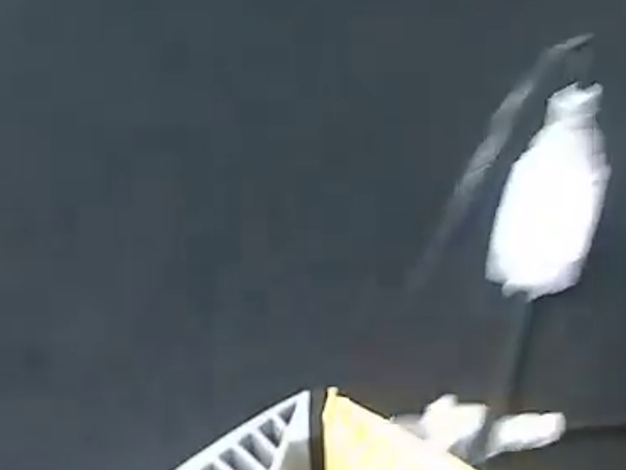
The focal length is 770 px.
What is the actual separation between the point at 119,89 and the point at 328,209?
120 mm

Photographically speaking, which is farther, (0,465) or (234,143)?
(234,143)

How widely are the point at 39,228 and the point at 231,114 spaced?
0.304 ft

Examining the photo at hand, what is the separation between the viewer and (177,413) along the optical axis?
0.791 feet

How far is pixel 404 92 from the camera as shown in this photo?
1.121 feet

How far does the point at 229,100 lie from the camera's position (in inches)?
13.55

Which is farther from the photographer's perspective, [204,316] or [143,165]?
[143,165]

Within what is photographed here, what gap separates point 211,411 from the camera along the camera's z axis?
0.241 m

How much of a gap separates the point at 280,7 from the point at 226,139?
0.099 m

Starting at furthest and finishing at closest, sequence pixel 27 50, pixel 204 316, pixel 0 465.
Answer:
pixel 27 50
pixel 204 316
pixel 0 465

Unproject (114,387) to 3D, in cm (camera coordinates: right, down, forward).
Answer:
(-6.3, 4.9, 24.9)

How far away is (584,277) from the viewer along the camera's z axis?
267 mm

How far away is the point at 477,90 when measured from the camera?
0.340m

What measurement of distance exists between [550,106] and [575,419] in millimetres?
152

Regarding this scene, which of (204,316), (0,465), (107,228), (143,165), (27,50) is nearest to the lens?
(0,465)

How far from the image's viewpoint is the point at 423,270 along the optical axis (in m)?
0.274

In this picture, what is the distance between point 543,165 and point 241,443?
0.627 ft

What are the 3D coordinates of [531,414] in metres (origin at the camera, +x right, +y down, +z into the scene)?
(0.068, 0.056, 0.233)

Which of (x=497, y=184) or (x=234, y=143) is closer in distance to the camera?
(x=497, y=184)

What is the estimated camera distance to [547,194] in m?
0.267

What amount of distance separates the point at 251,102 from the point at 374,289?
4.58 inches

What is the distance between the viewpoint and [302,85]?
348 millimetres

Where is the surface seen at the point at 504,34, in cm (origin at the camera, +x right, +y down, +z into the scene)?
(9.1, -9.4, 36.6)
